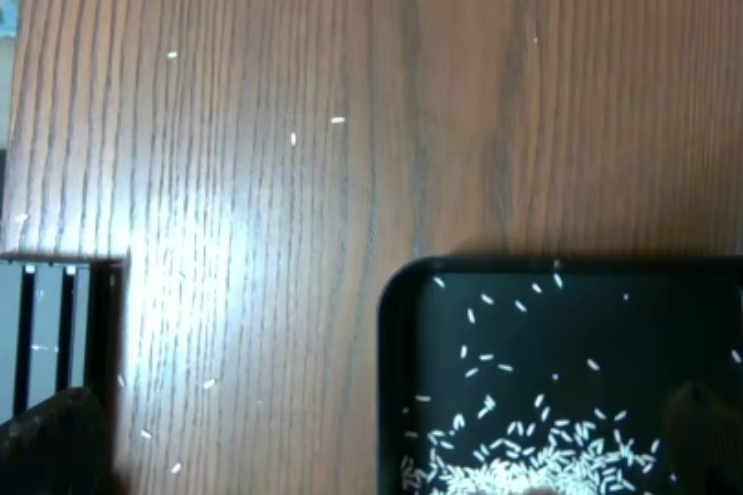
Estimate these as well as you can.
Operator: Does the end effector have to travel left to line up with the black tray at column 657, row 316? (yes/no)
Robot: no
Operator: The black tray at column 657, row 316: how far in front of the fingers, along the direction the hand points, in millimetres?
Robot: Looks like 163 millimetres.
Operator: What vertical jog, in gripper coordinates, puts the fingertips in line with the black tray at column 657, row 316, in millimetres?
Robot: You'd move 101 millimetres down.
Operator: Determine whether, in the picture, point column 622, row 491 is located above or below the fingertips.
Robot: In the picture, point column 622, row 491 is below the fingertips.
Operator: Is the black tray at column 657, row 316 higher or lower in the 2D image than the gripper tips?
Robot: The black tray at column 657, row 316 is higher in the 2D image.
